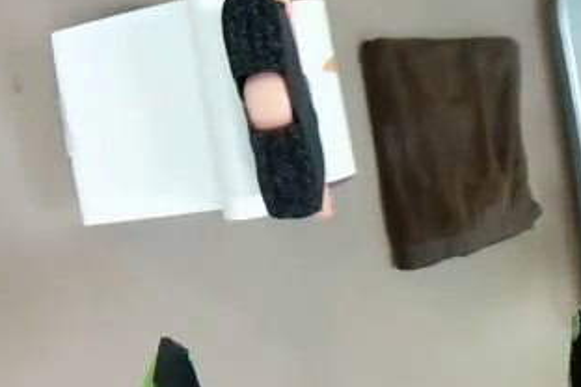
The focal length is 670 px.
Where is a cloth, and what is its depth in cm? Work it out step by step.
Location: (444, 95)
Endpoints: (437, 40), (468, 254)
Apparent span = √((468 − 437)² + (254 − 40)²) = 216 px
Physical span ≈ 16.1 cm
Distance from the camera = focal length × physical span / apparent span = 670 × 16.1 / 216 = 49.9 cm
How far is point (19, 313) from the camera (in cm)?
31.4
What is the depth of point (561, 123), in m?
0.603
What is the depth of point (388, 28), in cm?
47.1
